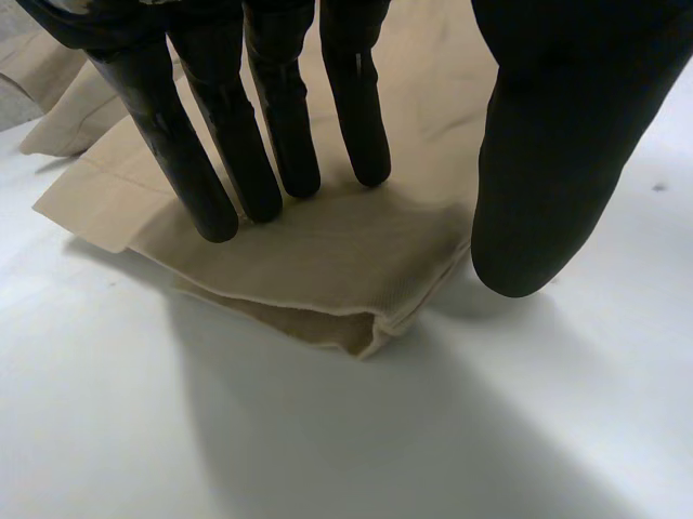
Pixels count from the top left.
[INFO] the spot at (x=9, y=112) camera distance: 56.9cm.
